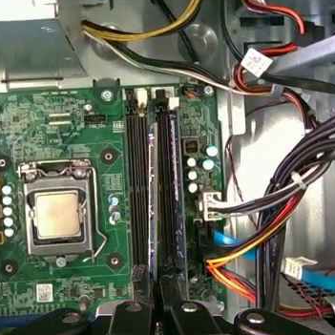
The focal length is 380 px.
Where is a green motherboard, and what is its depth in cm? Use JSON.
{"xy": [18, 138], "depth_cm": 26.8}
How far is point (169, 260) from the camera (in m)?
0.262
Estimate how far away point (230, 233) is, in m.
0.286
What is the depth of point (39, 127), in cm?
26.9
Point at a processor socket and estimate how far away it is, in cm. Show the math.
Position in the image: (55, 215)
Edges: (56, 160), (61, 255)
Size in the image = √((61 − 56)² + (255 − 160)²) = 95 px
Real size ≈ 6.7 cm
Depth = focal length × real size ÷ size in the image = 380 × 6.7 ÷ 95 = 26.8 cm
